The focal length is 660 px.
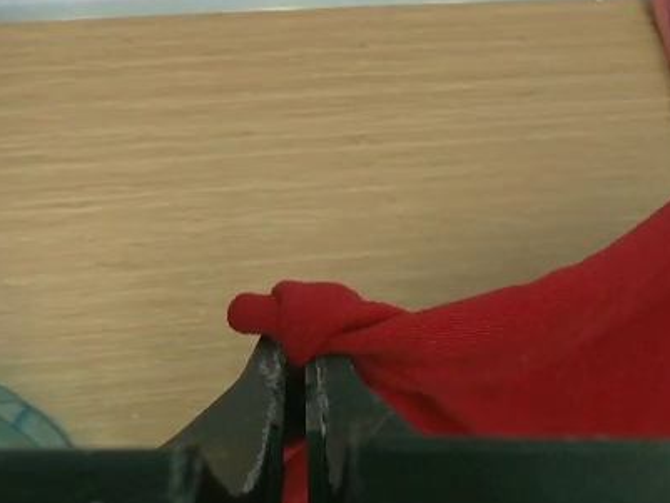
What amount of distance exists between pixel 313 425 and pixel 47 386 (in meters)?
0.471

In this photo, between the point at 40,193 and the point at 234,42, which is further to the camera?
the point at 234,42

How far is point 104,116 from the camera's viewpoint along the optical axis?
60.6 centimetres

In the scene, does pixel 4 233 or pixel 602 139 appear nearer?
pixel 4 233

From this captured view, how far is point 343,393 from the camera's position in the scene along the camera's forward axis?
104mm

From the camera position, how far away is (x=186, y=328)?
52.9 centimetres

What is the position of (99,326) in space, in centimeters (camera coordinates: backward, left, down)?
(-52.3, 19.1, 6.1)

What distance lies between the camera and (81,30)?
645 millimetres

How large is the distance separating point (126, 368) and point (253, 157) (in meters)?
0.217

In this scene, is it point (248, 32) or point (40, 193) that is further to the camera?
point (248, 32)

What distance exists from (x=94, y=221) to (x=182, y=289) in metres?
0.102

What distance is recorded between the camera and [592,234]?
0.589 m

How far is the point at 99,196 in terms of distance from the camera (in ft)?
1.877

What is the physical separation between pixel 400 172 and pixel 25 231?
0.332 metres

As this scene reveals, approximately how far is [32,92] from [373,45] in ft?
1.089

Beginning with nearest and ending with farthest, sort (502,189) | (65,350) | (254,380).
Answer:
(254,380)
(65,350)
(502,189)

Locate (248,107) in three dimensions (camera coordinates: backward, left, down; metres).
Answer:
(-0.620, 0.082, -0.135)

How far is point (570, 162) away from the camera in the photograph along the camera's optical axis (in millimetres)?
619

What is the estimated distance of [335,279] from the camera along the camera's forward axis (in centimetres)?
55.5

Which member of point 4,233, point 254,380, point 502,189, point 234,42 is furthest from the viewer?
point 234,42

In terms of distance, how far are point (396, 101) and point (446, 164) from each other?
82 millimetres

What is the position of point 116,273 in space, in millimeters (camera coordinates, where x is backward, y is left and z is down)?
(-544, 183, 18)

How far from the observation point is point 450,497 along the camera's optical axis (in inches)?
1.29
